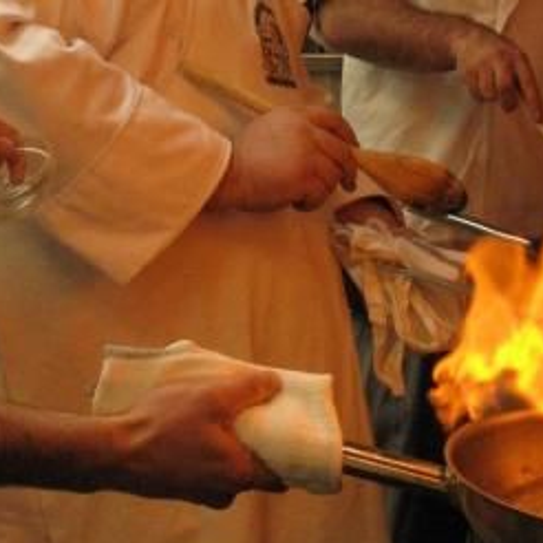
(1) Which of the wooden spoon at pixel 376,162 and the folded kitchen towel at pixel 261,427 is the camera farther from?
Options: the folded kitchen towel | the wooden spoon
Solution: the wooden spoon
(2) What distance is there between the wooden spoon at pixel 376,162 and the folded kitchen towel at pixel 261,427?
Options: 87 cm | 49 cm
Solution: 49 cm
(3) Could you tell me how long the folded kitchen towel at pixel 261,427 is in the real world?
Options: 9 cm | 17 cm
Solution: 17 cm
